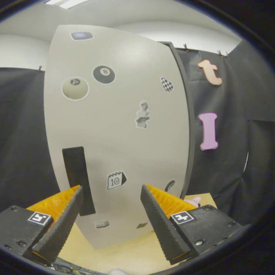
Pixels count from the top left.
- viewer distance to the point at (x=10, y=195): 526 millimeters
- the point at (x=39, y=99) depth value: 884 millimeters
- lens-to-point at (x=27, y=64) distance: 692 millimeters
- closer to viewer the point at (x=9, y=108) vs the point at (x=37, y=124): The point at (x=9, y=108)
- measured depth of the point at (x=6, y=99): 564 millimeters
